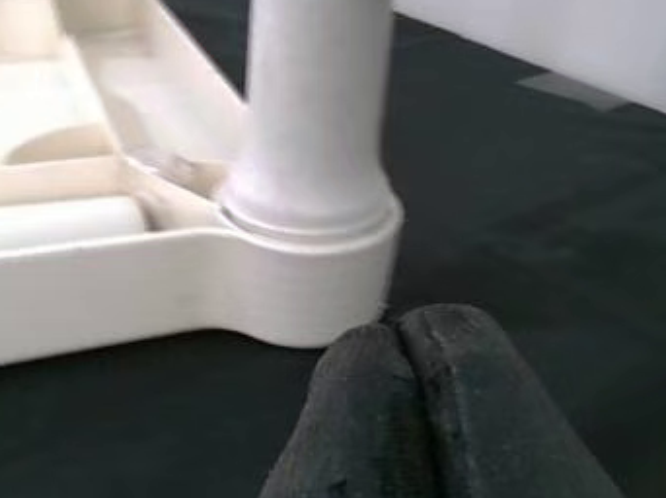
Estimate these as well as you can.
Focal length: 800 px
### Give me the depth of the surface at (x=437, y=331). Give it in centimetres. Just the number.
8.4

### Now find how far the surface at (x=330, y=290) is from the surface at (x=437, y=331). Give it in centimetres. Just the number.
15.7

### Please report the distance between the lens and the surface at (x=330, y=290). Give it in centimetres. Just the number.
24.1

### I'd like the distance from the camera to the surface at (x=386, y=26). Give it in centimetres. Just the number.
21.7

### What is the Euclidean distance between the surface at (x=635, y=364) and the surface at (x=386, y=26) (centimetres)? Just the number.
14.5

### From this vantage point, how far off is the surface at (x=635, y=364) (centimetres)? Just the number.
26.7

### From where this photo was taken, how far away is the surface at (x=37, y=368) (centimetres)? Just the number.
23.1

### Estimate the camera's range to the surface at (x=370, y=294). Give it in centimetres. Just the number.
25.2

